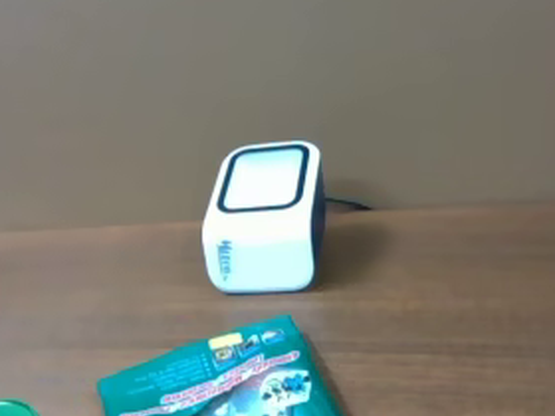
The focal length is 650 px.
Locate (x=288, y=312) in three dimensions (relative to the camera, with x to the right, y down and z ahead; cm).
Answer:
(0.8, 7.9, 48.4)

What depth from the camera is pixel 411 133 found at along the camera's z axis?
1.949 feet

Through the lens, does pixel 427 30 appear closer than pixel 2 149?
Yes

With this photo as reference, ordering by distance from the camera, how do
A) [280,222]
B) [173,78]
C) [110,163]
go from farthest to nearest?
[110,163]
[173,78]
[280,222]

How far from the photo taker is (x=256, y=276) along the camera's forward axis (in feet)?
1.67

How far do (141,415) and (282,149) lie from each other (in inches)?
10.68

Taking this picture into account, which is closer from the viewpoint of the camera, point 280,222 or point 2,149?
point 280,222

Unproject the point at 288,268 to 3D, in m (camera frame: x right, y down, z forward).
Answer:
(0.009, 0.048, 0.501)

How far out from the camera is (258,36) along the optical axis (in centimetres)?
59.2

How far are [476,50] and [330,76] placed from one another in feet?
0.42

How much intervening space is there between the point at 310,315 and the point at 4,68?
424 mm

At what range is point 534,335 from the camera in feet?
1.32

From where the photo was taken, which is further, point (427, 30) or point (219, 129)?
point (219, 129)

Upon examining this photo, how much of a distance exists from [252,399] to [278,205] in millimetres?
184

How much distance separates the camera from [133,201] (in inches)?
27.55

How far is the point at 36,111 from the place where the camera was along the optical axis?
2.241 ft

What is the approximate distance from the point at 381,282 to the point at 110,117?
33.5 centimetres

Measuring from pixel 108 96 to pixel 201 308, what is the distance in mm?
263

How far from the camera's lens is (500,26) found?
0.54m

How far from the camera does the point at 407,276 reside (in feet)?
1.64

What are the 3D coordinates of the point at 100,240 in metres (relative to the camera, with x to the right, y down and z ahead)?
(-0.188, 0.036, 0.684)

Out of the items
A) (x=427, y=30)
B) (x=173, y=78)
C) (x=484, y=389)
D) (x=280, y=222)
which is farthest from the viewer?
(x=173, y=78)

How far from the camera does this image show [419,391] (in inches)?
14.70
